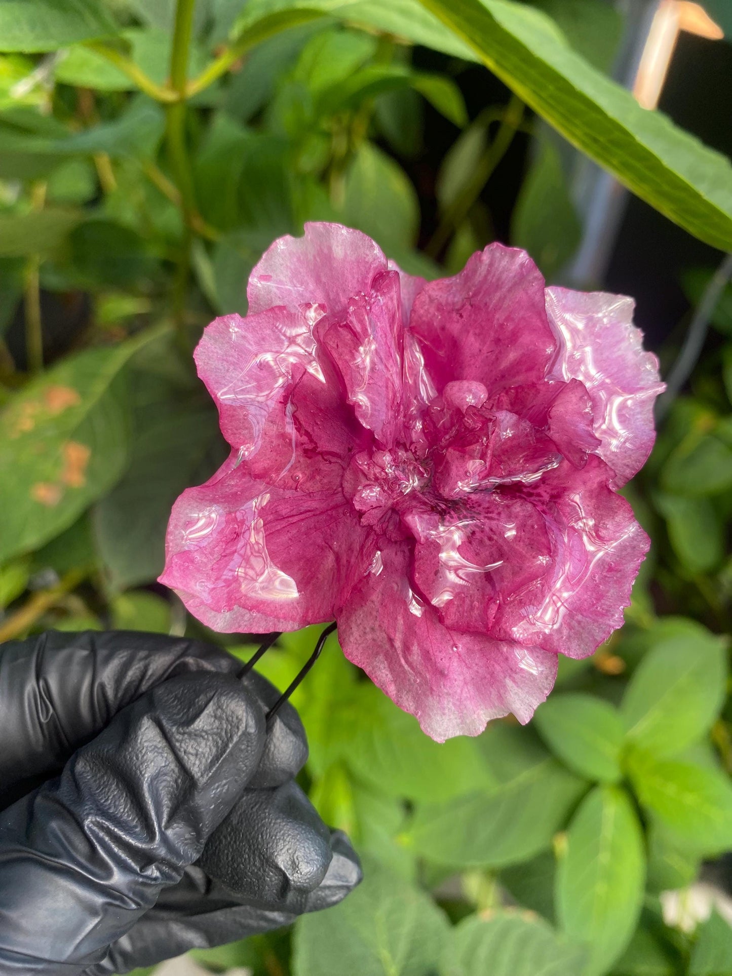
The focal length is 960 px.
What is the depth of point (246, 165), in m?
0.21
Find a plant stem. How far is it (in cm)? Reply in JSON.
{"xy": [33, 296], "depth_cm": 30.0}
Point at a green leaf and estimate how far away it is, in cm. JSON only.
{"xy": [153, 487], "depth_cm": 25.5}
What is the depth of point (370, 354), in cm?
13.5
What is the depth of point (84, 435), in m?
0.24
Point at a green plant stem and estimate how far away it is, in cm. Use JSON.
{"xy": [477, 177], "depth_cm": 31.7}
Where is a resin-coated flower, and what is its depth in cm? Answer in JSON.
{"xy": [423, 469], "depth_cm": 14.3}
